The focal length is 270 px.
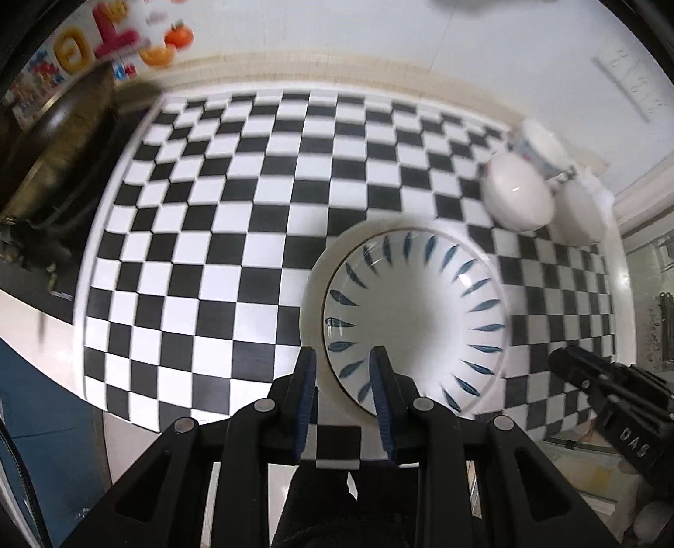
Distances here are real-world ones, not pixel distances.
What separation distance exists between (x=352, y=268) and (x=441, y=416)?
0.190 metres

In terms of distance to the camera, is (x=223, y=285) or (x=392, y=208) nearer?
(x=223, y=285)

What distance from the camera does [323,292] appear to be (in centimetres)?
22.9

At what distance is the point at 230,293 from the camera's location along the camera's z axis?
270 millimetres

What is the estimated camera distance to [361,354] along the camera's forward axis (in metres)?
0.235

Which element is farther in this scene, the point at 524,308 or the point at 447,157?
the point at 447,157

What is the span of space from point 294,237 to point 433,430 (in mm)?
260

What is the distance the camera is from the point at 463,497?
0.037 metres

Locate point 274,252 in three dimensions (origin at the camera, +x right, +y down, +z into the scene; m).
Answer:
(-0.068, -0.023, 0.288)

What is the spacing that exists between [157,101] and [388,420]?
1.961ft

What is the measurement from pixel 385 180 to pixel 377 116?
0.134m

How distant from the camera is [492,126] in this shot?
397 mm

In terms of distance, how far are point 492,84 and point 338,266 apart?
46.1 cm

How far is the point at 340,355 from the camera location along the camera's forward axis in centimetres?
22.8

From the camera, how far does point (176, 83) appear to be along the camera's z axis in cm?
36.6

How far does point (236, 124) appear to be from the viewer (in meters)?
0.341

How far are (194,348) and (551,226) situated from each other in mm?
548

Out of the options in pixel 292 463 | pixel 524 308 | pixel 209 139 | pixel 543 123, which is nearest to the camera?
pixel 292 463

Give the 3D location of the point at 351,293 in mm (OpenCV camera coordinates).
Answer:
(14, 18, 248)

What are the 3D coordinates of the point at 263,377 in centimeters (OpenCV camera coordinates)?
(-7.5, 10.3, 24.8)

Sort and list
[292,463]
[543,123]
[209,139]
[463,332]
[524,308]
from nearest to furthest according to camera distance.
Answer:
1. [292,463]
2. [463,332]
3. [524,308]
4. [209,139]
5. [543,123]

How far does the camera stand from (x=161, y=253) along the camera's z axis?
0.904ft
